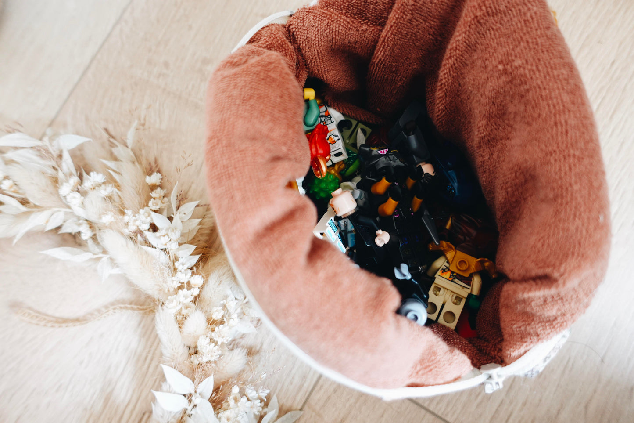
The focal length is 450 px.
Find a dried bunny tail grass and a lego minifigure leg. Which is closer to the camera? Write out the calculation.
Dried bunny tail grass: pixel (135, 263), depth ≈ 20.0 cm
Lego minifigure leg: pixel (452, 310), depth ≈ 17.6 cm
Depths: 17.6 < 20.0
Closer: lego minifigure leg
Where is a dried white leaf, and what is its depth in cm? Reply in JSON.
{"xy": [70, 254], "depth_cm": 21.9}
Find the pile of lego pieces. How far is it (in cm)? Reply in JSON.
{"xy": [403, 210], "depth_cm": 18.4}
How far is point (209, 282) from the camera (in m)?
0.207
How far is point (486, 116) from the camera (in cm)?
15.6
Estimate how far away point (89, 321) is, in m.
0.222
